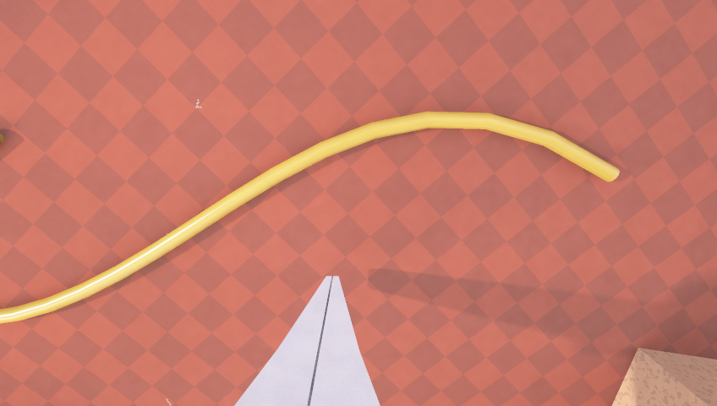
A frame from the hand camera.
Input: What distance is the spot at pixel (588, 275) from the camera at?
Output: 15.7 centimeters
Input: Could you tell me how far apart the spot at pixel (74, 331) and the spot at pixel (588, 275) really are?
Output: 23.0 centimeters
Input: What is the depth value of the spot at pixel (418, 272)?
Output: 15.4 centimeters
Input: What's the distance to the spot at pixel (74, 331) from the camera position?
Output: 15.7 centimeters
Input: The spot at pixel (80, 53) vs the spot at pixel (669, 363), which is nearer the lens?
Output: the spot at pixel (80, 53)
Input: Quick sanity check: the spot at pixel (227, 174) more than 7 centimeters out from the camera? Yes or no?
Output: yes
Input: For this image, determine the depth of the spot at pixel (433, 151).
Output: 14.0 centimeters
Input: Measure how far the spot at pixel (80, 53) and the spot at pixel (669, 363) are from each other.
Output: 27.3 centimeters
